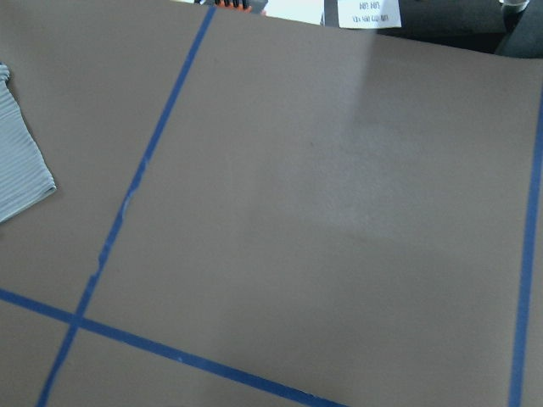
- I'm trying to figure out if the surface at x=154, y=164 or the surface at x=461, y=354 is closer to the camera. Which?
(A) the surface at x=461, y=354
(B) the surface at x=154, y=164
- (A) the surface at x=461, y=354
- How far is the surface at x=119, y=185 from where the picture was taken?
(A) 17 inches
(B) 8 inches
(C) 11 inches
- (A) 17 inches
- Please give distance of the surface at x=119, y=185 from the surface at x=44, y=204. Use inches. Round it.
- 3 inches
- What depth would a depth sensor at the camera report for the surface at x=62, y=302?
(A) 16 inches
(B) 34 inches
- (A) 16 inches
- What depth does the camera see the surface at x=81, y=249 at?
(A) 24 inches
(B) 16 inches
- (B) 16 inches
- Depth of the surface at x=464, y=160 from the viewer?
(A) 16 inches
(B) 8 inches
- (A) 16 inches
